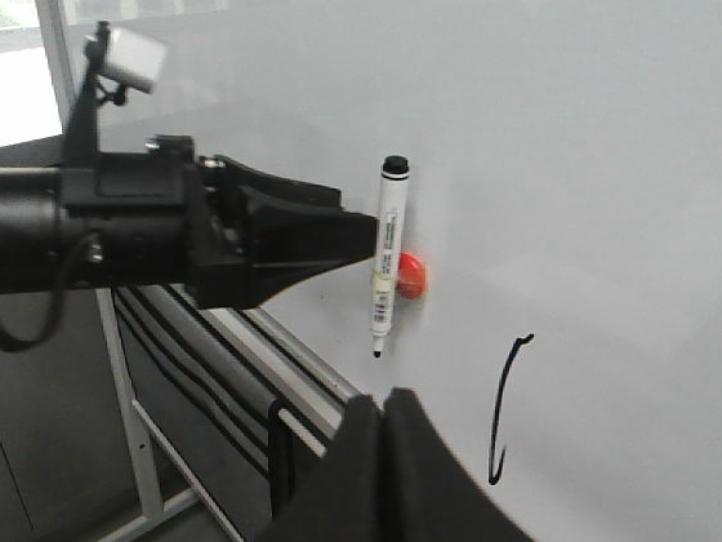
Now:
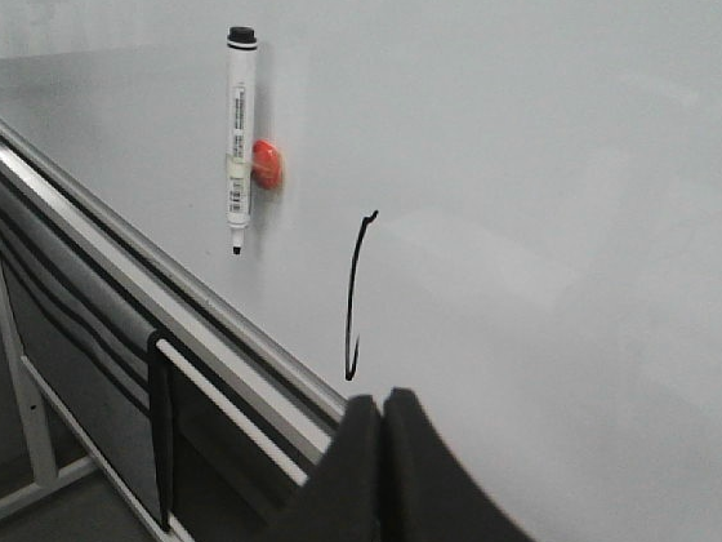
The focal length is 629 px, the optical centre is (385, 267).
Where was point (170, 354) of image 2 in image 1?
[291, 423]
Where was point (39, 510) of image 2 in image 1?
[146, 540]
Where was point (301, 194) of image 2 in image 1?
[445, 305]
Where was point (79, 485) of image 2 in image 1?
[182, 516]
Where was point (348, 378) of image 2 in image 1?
[492, 483]
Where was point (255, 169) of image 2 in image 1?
[401, 283]
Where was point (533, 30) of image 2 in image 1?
out of view
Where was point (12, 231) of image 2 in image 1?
[130, 292]
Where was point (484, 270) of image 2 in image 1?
[657, 410]
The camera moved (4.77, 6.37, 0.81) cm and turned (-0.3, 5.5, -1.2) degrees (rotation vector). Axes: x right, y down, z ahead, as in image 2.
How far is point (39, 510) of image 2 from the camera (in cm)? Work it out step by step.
Match in image 1: (146, 540)
Lens distortion: small
With the camera's turn undone = (146, 540) rotated by (0.3, -5.5, 1.2) degrees = (69, 542)
Parallax in y = 542 - 510 = 32 px
Pixels from centre = 542 - 267 = 275 px
Depth = (focal length × move down - pixels from centre × move ahead) / parallax = (629 × 6.37 - 275 × 0.81) / 32 = (4006.73 - 222.75) / 32 = 3783.98 / 32 = 118.2 cm
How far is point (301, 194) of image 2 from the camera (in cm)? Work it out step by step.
Match in image 1: (445, 305)
Lens distortion: small
With the camera's turn undone = (445, 305) rotated by (0.3, -5.5, 1.2) degrees = (384, 302)
Parallax in y = 302 - 194 = 108 px
Pixels from centre = 302 - 267 = 35 px
Depth = (focal length × move down - pixels from centre × move ahead) / parallax = (629 × 6.37 - 35 × 0.81) / 108 = (4006.73 - 28.35) / 108 = 3978.38 / 108 = 36.8 cm
